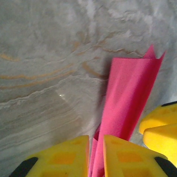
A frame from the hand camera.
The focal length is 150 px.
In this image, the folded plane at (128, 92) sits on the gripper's right.
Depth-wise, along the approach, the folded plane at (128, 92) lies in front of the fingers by 4 cm.
